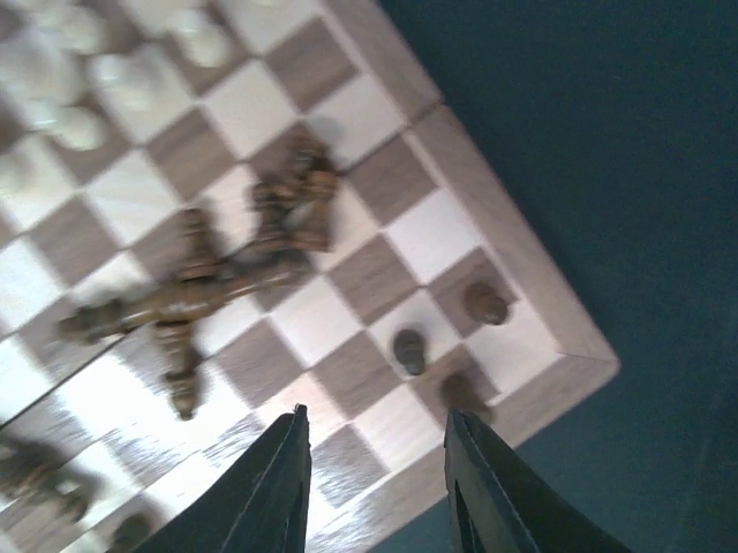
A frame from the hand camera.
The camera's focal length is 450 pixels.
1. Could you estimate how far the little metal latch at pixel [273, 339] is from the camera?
This photo doesn't show any little metal latch.
2. How far does the camera sit from pixel [341, 202]?
18.8 cm.
3. Give me the direct distance from pixel [663, 280] to pixel [444, 370].
12.3 cm.
4. please estimate depth for the board at pixel [505, 229]
19.2 cm.
